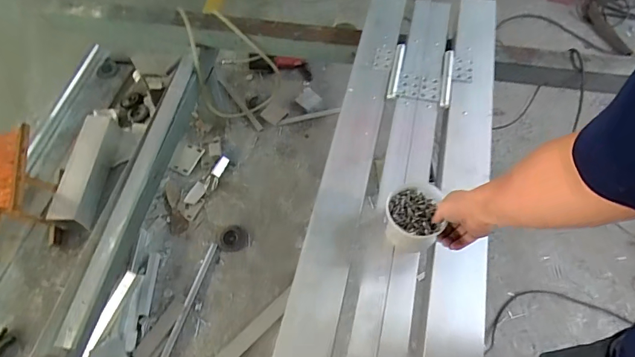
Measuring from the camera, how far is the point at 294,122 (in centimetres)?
170.1

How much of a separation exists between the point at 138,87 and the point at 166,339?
3.376 ft

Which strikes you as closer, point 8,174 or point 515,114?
point 8,174

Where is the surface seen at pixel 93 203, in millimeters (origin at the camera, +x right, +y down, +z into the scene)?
(-838, 92, 1497)

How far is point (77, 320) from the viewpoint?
3.035 ft

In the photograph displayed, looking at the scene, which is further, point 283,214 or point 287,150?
point 287,150

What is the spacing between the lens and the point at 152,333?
127.6 centimetres

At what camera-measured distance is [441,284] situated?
0.907m

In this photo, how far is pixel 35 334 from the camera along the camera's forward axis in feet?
4.330

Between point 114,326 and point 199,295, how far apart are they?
26.3cm

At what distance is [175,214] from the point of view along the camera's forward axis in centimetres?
147.5

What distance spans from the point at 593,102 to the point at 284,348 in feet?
5.257

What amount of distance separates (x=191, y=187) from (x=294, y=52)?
0.647 meters

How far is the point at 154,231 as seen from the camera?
143.2 centimetres

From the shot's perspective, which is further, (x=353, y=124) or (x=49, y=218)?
(x=49, y=218)

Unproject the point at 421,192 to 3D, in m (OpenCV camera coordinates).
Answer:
(0.209, 0.028, 0.806)

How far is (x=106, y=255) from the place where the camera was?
1010 millimetres

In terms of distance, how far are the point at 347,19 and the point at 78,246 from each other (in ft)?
5.888

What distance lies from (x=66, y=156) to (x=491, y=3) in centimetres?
166.0

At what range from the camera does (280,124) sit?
168.0cm

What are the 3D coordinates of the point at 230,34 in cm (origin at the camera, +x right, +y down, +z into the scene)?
(-27.6, -45.7, 126.9)

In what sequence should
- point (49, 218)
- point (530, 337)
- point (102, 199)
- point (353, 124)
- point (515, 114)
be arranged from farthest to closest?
point (515, 114), point (102, 199), point (49, 218), point (530, 337), point (353, 124)

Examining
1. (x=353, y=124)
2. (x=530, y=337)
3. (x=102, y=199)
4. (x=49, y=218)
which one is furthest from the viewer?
(x=102, y=199)
